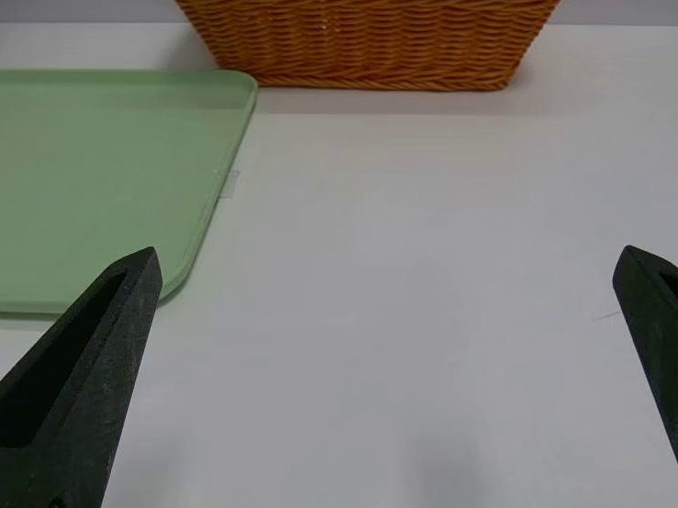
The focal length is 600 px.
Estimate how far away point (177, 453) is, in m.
0.215
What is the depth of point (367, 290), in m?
0.279
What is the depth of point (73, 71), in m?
0.460
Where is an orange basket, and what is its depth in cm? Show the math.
Location: (388, 32)
Edge pixels: (192, 24), (543, 24)
Size in the image = 543 - 192 = 351 px
True size ≈ 24.4 cm
Depth = focal length × true size / size in the image = 600 × 24.4 / 351 = 41.7 cm
